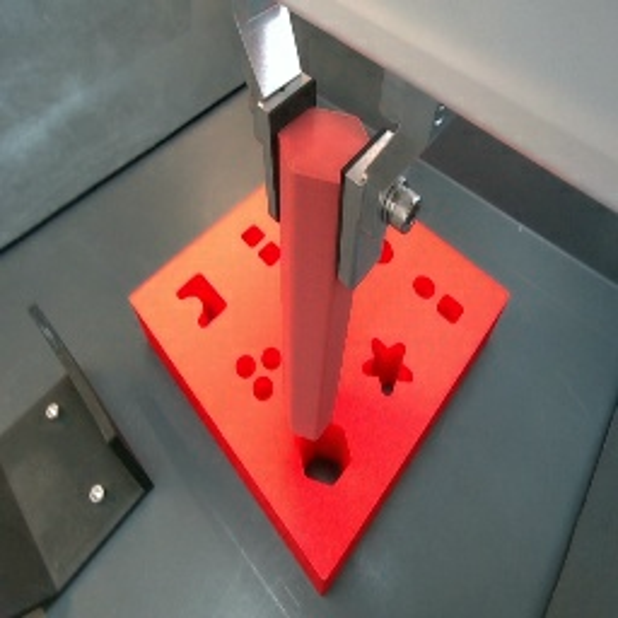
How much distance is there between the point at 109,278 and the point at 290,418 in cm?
27.2

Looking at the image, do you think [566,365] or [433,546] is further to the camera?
[566,365]

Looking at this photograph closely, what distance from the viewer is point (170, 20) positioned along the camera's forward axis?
1.664 feet

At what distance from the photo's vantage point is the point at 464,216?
42.9 cm

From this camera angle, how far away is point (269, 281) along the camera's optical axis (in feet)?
1.061

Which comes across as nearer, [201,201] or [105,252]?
[105,252]

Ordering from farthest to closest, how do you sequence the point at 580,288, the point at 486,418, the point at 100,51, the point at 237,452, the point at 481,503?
the point at 100,51 > the point at 580,288 > the point at 486,418 > the point at 481,503 > the point at 237,452

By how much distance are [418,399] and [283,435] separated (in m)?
0.099

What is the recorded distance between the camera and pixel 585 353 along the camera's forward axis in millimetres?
343

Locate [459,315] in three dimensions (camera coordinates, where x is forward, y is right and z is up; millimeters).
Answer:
(312, 131, -4)

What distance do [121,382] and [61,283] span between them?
0.126 metres

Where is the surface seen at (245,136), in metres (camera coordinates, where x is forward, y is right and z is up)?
(0.505, -0.077, 0.174)

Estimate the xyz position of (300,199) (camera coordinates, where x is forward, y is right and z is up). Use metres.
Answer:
(0.125, -0.001, 0.027)

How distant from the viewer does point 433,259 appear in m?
0.332

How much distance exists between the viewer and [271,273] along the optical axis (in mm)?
326

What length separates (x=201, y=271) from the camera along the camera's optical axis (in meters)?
0.329

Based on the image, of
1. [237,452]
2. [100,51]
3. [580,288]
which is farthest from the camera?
[100,51]

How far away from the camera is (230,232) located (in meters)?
0.351

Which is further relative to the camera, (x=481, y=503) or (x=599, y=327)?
(x=599, y=327)

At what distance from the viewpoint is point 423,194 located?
1.464ft

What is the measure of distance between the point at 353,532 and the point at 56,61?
50.3 cm

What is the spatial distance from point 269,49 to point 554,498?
31.2cm

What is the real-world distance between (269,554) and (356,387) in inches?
4.31
